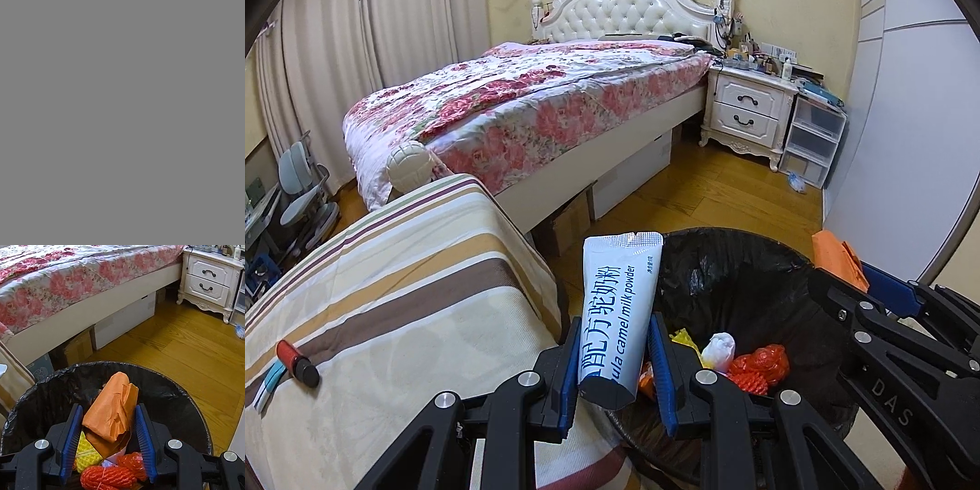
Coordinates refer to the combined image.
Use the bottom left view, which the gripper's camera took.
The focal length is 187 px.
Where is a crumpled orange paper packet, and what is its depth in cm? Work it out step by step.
Position in the image: (113, 410)
Edges: (93, 401), (132, 428)
Size in pixels = sqrt((132 - 93)^2 + (428 - 401)^2) = 47 px
True size ≈ 2.9 cm
Distance = focal length * true size / size in pixels = 187 * 2.9 / 47 = 11.5 cm
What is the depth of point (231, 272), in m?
1.118
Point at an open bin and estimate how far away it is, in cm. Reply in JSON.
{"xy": [36, 397], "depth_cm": 26.1}
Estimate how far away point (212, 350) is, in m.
1.153
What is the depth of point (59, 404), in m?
0.286
